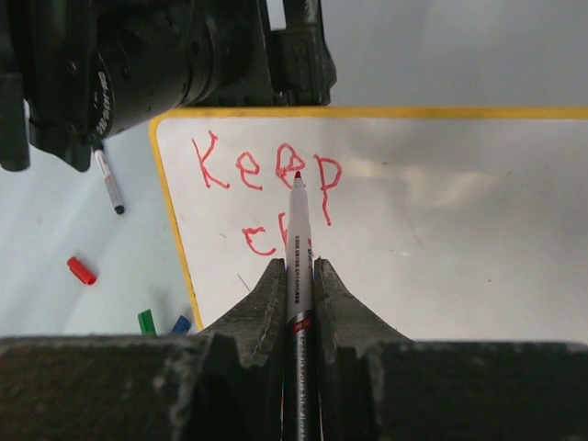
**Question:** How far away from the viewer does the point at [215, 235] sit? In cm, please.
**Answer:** 30.1 cm

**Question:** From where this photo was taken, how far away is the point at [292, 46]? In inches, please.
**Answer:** 9.1 in

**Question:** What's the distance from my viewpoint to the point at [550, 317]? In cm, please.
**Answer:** 23.9 cm

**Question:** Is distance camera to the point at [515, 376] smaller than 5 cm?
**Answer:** yes

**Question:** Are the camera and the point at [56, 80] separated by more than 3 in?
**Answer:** yes

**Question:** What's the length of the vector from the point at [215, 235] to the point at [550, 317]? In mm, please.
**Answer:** 232 mm

